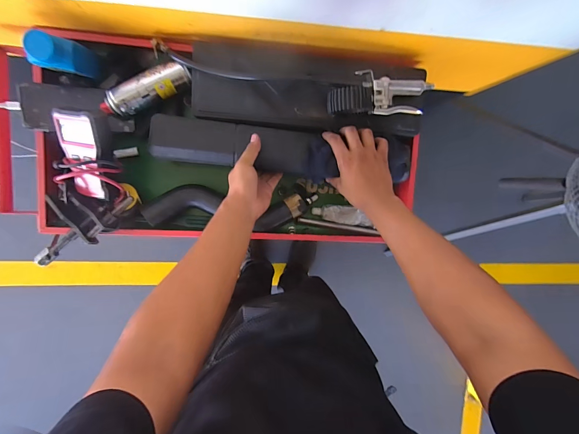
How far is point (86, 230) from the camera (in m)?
0.509
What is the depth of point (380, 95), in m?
0.520
